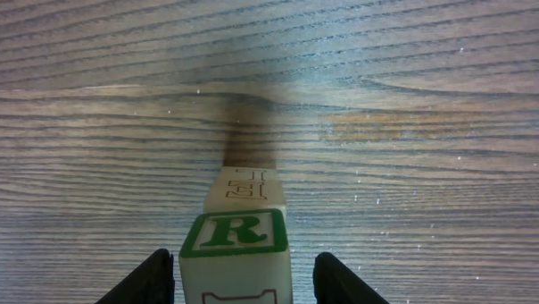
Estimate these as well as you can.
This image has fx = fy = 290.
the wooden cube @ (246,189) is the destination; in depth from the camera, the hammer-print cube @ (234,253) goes farther
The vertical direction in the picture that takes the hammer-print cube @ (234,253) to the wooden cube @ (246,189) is up.
